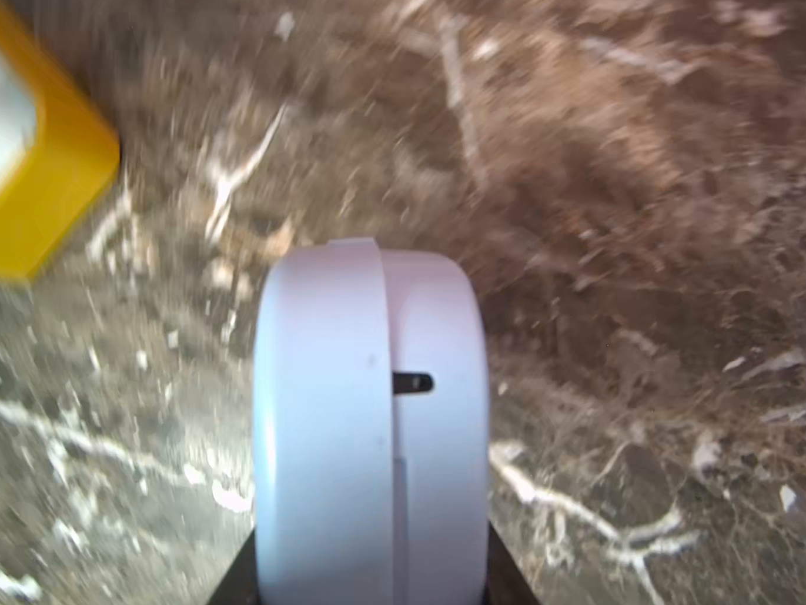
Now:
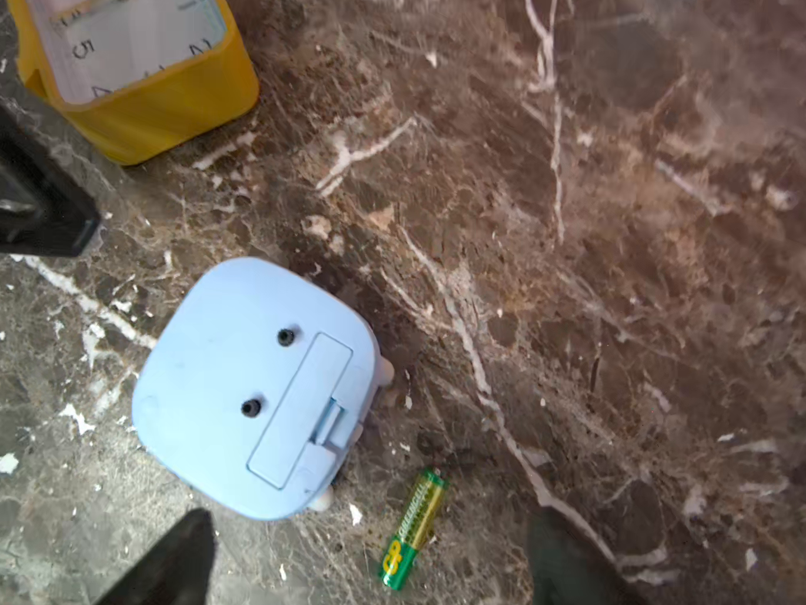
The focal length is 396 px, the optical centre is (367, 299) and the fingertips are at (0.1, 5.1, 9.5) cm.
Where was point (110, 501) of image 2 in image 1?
[120, 598]
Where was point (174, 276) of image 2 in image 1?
[104, 371]
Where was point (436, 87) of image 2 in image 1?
[299, 55]
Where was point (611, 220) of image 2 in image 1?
[539, 143]
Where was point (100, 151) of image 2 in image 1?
out of view
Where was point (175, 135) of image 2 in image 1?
[55, 226]
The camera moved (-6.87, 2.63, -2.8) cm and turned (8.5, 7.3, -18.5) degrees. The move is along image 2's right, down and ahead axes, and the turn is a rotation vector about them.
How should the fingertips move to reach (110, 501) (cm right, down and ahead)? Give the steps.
In image 1: (120, 598)
Lens distortion: small
Without the rotation = (120, 598) rotated by (-8.5, -7.3, 18.5) degrees = (-115, 613)
Shift in x = -115 - 110 = -225 px
Pixels from centre = -115 - 367 = -482 px
Depth = (focal length * move right - pixels from centre * move ahead) / shift = (396 * (-6.87) - (-482) * (-2.8)) / (-225) = (-2720.52 - 1349.6) / (-225) = -4070.12 / (-225) = 18.1 cm
Right of the camera: about -11.8 cm
Down from the camera: about 8.6 cm
Offset = (right, down, depth) - fingertips = (-11.8, 8.6, 18.1) - (0.1, 5.1, 9.5) = (-11.9, 3.5, 8.6) cm
Between the fingers? no
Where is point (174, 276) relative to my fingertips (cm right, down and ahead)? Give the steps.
In image 1: (104, 371)
Lens distortion: small
Without the rotation = (104, 371) rotated by (-8.5, -7.3, 18.5) degrees = (-4, 335)
Shift in x = -4 - 174 = -178 px
Pixels from centre = -4 - 367 = -371 px
Depth = (focal length * move right - pixels from centre * move ahead) / shift = (396 * (-6.87) - (-371) * (-2.8)) / (-178) = (-2720.52 - 1038.8) / (-178) = -3759.32 / (-178) = 21.1 cm
Right of the camera = (x - centre x) * depth / focal length = (174 - 367) * 21.1 / 396 = -10.3 cm
Down from the camera = (y - centre y) * depth / focal length = (276 - 299) * 21.1 / 396 = -1.2 cm
Offset = (right, down, depth) - fingertips = (-10.3, -1.2, 21.1) - (0.1, 5.1, 9.5) = (-10.4, -6.3, 11.6) cm
Between the fingers? no
